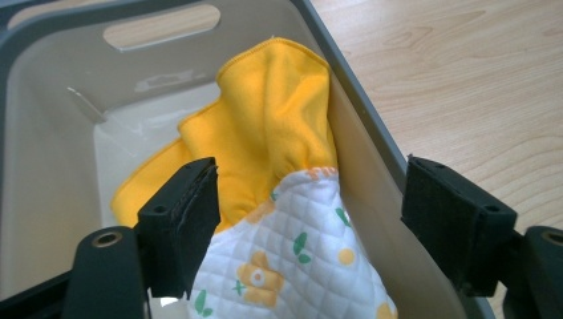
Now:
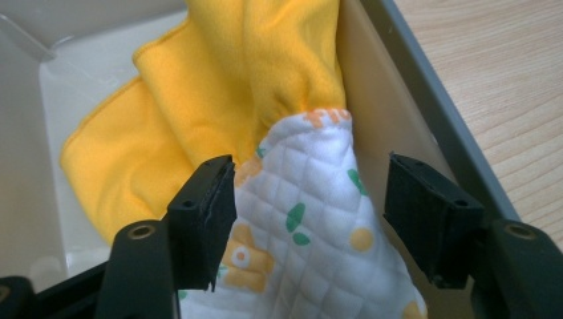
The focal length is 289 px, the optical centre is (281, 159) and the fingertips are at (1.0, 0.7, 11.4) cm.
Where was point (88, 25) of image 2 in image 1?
[135, 95]
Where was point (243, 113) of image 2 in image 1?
[260, 167]
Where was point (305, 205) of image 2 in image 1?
[307, 233]
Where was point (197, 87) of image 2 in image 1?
[224, 147]
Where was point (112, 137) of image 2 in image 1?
[156, 185]
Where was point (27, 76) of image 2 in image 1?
[84, 135]
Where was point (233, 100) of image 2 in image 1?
[252, 157]
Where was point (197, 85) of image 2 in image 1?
[224, 146]
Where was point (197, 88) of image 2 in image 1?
[224, 148]
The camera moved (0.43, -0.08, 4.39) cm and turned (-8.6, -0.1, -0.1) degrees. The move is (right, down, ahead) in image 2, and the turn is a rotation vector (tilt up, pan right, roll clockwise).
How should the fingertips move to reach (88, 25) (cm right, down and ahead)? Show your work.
Match in image 1: (135, 95)
Lens distortion: small
Without the rotation = (135, 95) rotated by (8.6, 0.1, 0.1) degrees = (129, 47)
Shift in x = 129 - 88 = 41 px
Pixels from centre = 129 - 281 = -152 px
Depth = (focal length * move right - pixels from centre * move ahead) / shift = (289 * 0.43 - (-152) * 4.39) / 41 = (124.27 - (-667.28)) / 41 = 791.55 / 41 = 19.3 cm
Right of the camera ~ -13.1 cm
Down from the camera ~ -9.0 cm
From the fingertips = (right, down, depth) - fingertips = (-13.1, -9.0, 19.3) - (1.0, 0.7, 11.4) = (-14.1, -9.7, 7.9) cm
Would the fingertips close on that exact spot? no
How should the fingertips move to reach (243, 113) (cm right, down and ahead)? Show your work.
Match in image 1: (260, 167)
Lens distortion: small
Without the rotation = (260, 167) rotated by (8.6, 0.1, 0.1) degrees = (260, 123)
Shift in x = 260 - 243 = 17 px
Pixels from centre = 260 - 281 = -21 px
Depth = (focal length * move right - pixels from centre * move ahead) / shift = (289 * 0.43 - (-21) * 4.39) / 17 = (124.27 - (-92.19)) / 17 = 216.46 / 17 = 12.7 cm
Right of the camera = (x - centre x) * depth / focal length = (243 - 281) * 12.7 / 289 = -1.7 cm
Down from the camera = (y - centre y) * depth / focal length = (113 - 159) * 12.7 / 289 = -2.0 cm
From the fingertips = (right, down, depth) - fingertips = (-1.7, -2.0, 12.7) - (1.0, 0.7, 11.4) = (-2.7, -2.7, 1.3) cm
Would the fingertips close on that exact spot? no
